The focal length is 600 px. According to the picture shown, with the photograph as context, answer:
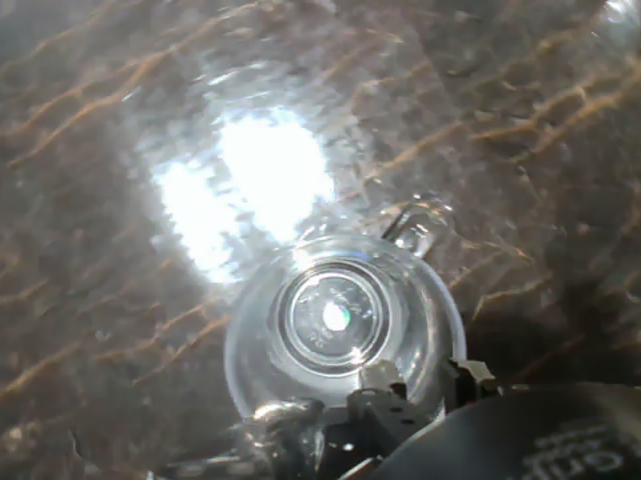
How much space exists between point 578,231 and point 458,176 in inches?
3.01

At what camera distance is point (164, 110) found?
1.149 ft

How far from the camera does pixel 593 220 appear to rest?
353 mm

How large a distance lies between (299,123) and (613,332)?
219 millimetres

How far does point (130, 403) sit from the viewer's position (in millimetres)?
345

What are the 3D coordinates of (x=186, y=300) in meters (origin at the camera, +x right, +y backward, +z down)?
(-0.077, -0.348, 0.035)

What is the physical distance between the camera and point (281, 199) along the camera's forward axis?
350 millimetres

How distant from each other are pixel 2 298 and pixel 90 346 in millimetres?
57

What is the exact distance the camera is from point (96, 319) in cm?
34.6

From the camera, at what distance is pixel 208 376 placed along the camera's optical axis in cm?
34.7

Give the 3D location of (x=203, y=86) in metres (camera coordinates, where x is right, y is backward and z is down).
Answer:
(-0.068, -0.351, -0.089)

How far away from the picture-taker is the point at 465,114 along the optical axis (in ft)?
1.159

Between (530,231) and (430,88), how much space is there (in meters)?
0.101

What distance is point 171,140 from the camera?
0.350 meters

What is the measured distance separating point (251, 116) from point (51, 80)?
0.117 meters

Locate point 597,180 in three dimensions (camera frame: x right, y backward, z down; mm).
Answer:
(161, -354, -34)

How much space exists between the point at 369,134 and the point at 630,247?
0.543ft

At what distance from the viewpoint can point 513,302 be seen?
351 millimetres
